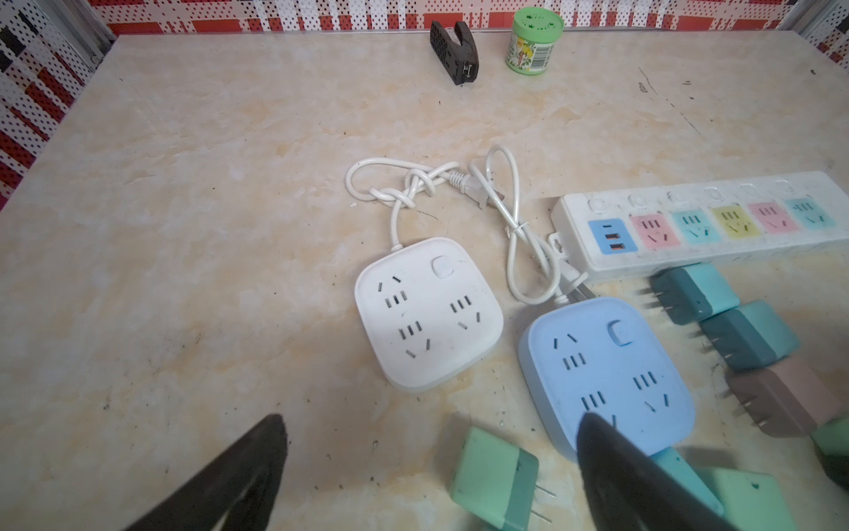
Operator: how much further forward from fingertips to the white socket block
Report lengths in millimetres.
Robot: I'd say 118 mm.
